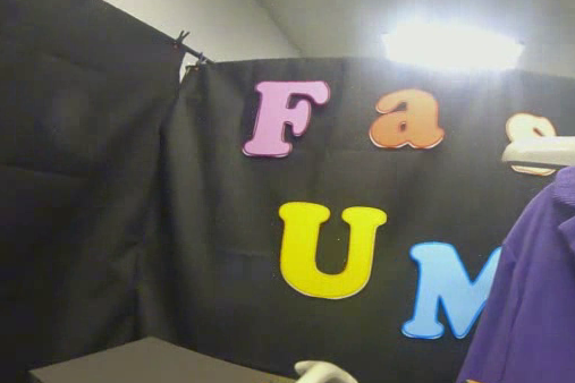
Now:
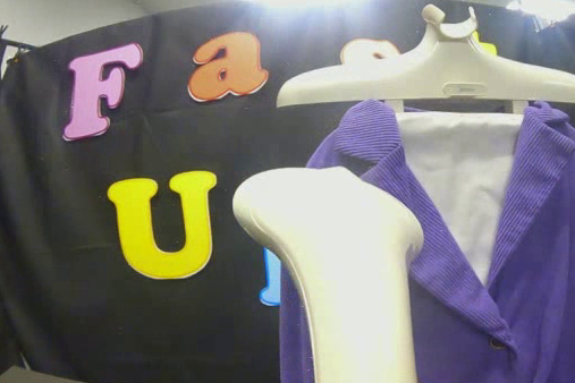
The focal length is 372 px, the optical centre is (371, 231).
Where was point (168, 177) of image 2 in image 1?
[341, 208]
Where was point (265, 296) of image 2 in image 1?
[408, 327]
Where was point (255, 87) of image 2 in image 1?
[432, 143]
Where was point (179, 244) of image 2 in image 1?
[339, 268]
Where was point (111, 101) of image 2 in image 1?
[296, 129]
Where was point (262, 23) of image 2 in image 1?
[438, 85]
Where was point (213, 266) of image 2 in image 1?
[365, 294]
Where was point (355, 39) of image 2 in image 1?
[518, 112]
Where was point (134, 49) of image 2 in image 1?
[322, 86]
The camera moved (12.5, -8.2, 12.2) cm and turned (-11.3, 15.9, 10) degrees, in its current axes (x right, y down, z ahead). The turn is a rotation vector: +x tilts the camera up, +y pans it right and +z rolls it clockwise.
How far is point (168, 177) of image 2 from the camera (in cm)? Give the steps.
Match in image 1: (341, 208)
Lens distortion: too large to triangulate
Estimated depth: about 85.6 cm
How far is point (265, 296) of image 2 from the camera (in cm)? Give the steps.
Match in image 1: (408, 327)
Lens distortion: too large to triangulate
Estimated depth: about 90.6 cm
